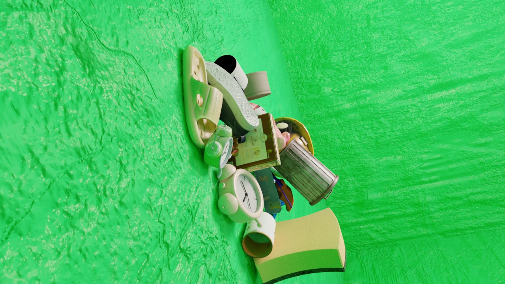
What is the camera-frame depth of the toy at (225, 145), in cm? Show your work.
Edges: (219, 125), (223, 166)
Physical size parallel to the image plane: about 10.8 cm
Size in pixels = sqrt((223 - 219)^2 + (166 - 125)^2) = 41 px
Focal length: about 360 px
Depth = focal length * physical size / size in pixels = 360 * 10.8 / 41 = 94.8 cm
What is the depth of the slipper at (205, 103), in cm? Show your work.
Edges: (194, 47), (199, 148)
Physical size parallel to the image plane: about 23.9 cm
Size in pixels = sqrt((199 - 194)^2 + (148 - 47)^2) = 101 px
Depth = focal length * physical size / size in pixels = 360 * 23.9 / 101 = 85.2 cm
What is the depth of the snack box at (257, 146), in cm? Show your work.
Edges: (257, 115), (257, 170)
Physical size parallel to the image plane: about 15.0 cm
Size in pixels = 170 - 115 = 55 px
Depth = focal length * physical size / size in pixels = 360 * 15.0 / 55 = 98.2 cm
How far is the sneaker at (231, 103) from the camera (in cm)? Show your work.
Edges: (205, 61), (245, 134)
Physical size parallel to the image plane: about 22.4 cm
Size in pixels = sqrt((245 - 205)^2 + (134 - 61)^2) = 83 px
Depth = focal length * physical size / size in pixels = 360 * 22.4 / 83 = 97.2 cm
